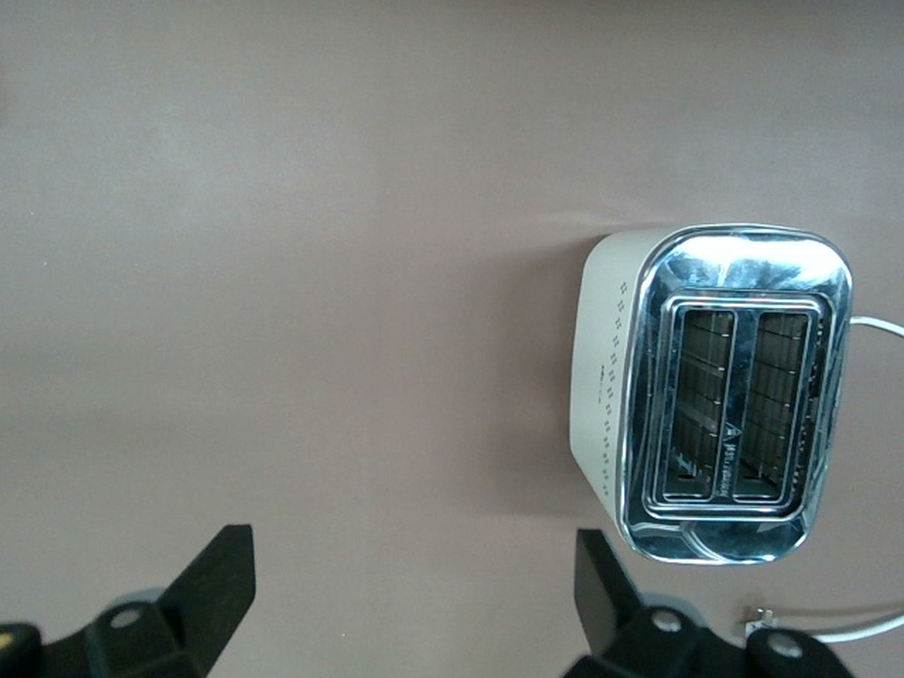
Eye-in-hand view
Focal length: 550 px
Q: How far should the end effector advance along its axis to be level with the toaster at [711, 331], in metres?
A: 0.226 metres from the fingertips.
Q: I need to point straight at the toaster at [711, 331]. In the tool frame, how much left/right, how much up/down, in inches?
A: You'd move 7.6 inches to the right and 1.6 inches up.
